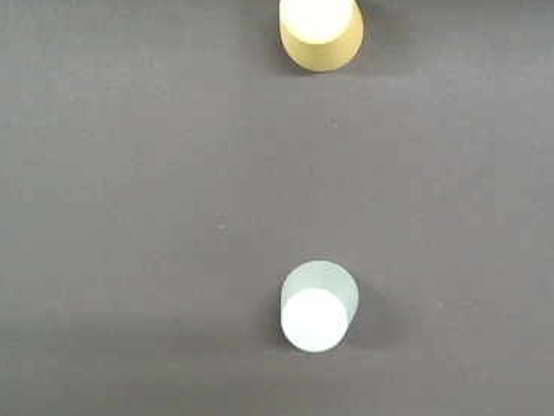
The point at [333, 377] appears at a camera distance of 58.1 centimeters.
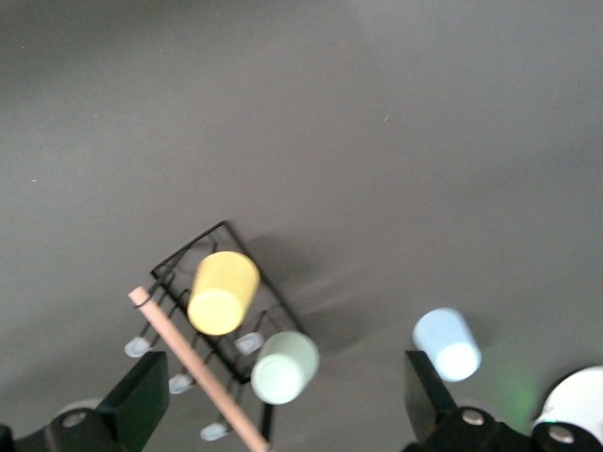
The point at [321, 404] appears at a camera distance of 64.7 centimeters.
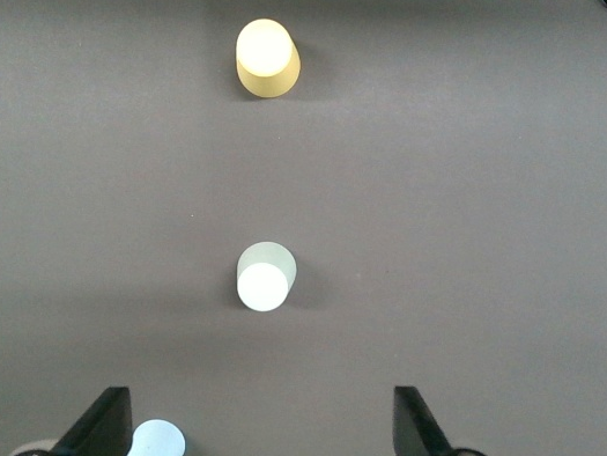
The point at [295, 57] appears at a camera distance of 50.4 centimeters.
